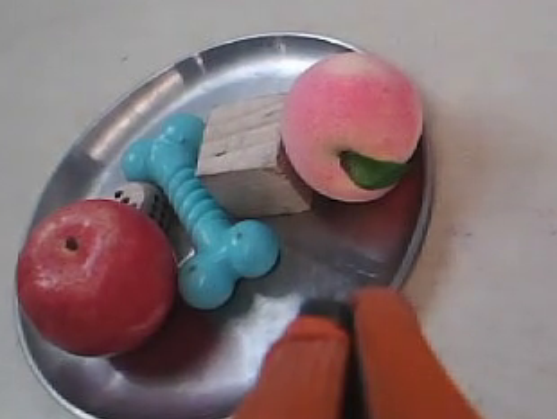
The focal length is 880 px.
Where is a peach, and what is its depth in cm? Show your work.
Position in the image: (353, 108)
Endpoints: (319, 190), (380, 60)
Apparent span = sqrt((380 - 319)**2 + (190 - 60)**2) = 144 px
Actual span ~ 7.5 cm
Depth = focal length * actual span / apparent span = 880 * 7.5 / 144 = 45.8 cm
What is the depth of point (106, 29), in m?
0.69
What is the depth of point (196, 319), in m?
0.49
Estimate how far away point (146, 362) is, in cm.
48.1
